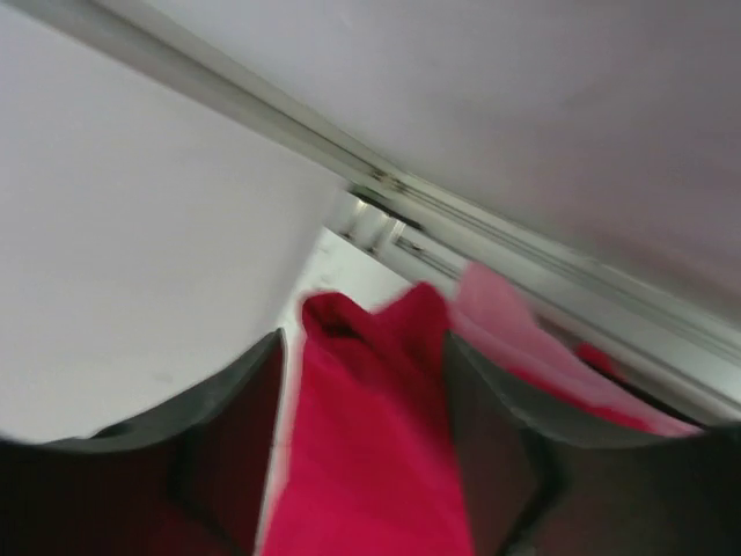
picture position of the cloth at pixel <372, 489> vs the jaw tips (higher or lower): lower
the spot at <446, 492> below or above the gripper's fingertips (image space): below
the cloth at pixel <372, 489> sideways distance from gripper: 0.3 cm to the right
